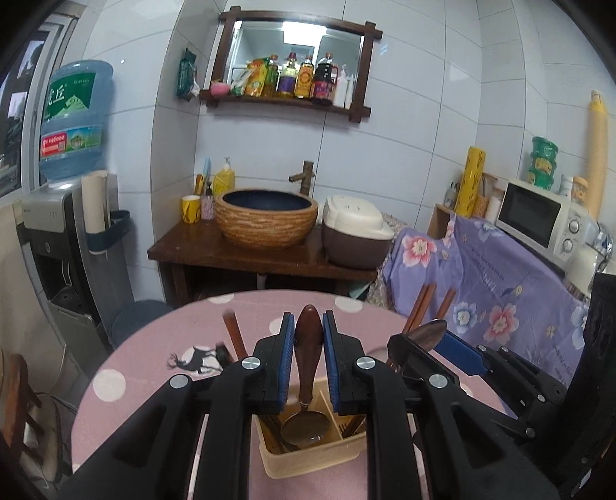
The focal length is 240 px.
The distance from the camera to the woven basin at (266, 219) is 69.1 centimeters.
From the lens, the rice cooker at (354, 231) is about 67.1 centimeters away.
Measured in 3D, the distance from the rice cooker at (354, 231) to the spot at pixel (461, 357) is 56.6 centimeters.
The depth of the spot at pixel (255, 295) is 55.3 centimeters.
A string stretched from the dark wooden stand at (262, 258) to the cream utensil holder at (312, 458) would measure 62.0 centimeters.
The range from the camera to the dark wooden stand at (262, 258) is 73.3 centimeters.
